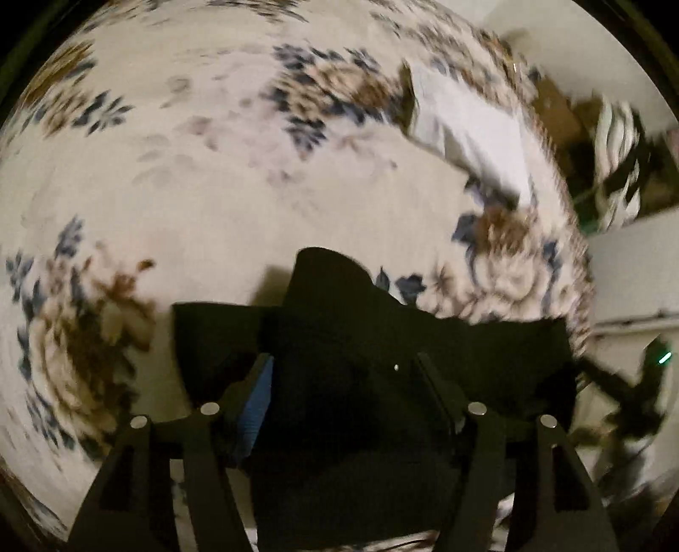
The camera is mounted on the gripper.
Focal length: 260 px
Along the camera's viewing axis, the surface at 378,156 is twenty-three centimetres out.
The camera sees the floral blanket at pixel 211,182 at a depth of seventeen centimetres.
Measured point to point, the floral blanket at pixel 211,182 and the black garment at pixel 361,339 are sixteen centimetres apart.
